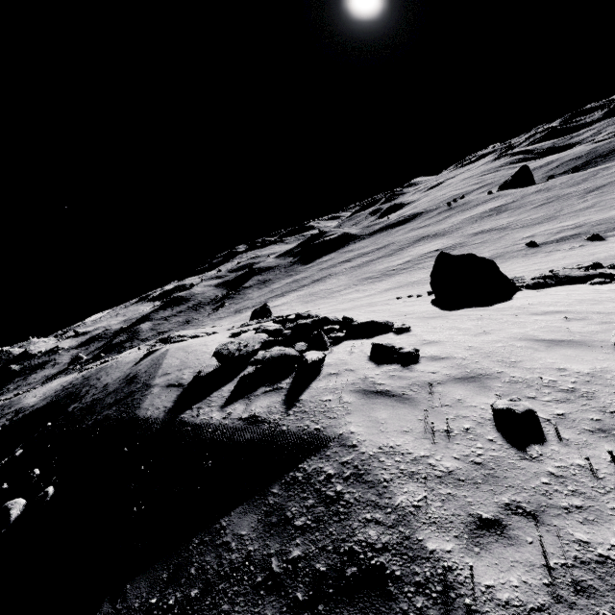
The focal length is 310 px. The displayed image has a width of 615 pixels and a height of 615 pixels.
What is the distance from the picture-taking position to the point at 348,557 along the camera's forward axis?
325cm

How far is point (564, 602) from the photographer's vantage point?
2.44 m

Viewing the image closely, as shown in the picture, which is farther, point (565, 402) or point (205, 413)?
point (205, 413)

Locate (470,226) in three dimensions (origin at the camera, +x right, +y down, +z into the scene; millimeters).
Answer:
(35787, -17841, 67562)

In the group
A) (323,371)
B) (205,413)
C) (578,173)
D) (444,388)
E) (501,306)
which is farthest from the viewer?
(578,173)

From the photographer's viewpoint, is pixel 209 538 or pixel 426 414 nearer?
pixel 209 538

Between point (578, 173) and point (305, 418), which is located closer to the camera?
point (305, 418)

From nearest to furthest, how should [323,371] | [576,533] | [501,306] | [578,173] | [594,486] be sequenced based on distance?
1. [576,533]
2. [594,486]
3. [323,371]
4. [501,306]
5. [578,173]

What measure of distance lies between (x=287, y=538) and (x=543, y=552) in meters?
2.62

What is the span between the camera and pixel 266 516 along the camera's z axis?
13.5 feet

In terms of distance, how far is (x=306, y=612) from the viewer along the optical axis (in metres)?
2.98

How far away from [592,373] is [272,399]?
5831 millimetres

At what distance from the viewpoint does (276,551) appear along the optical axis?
3643 millimetres

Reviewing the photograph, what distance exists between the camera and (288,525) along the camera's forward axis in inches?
152

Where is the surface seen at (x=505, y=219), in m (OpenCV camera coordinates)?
(38.42, -17.02, 59.53)

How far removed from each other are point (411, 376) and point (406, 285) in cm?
3236

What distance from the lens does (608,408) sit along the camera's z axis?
4395 millimetres

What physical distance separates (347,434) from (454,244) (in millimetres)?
58568

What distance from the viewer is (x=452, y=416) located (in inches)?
188

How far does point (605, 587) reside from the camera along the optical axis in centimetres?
248

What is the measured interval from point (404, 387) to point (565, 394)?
246 centimetres

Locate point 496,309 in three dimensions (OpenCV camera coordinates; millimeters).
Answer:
(6261, 80, 10195)

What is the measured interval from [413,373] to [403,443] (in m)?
2.24
